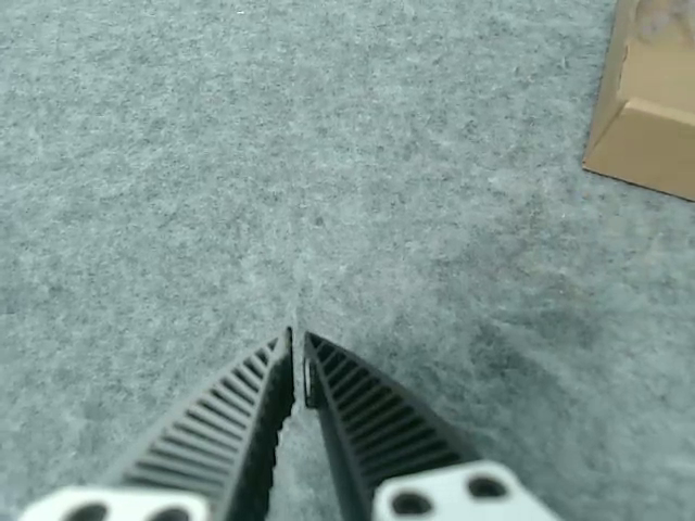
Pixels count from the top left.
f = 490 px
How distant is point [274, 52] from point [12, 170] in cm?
13.2 cm
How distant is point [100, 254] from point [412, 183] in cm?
13.0 cm
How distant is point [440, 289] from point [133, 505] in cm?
13.3 cm
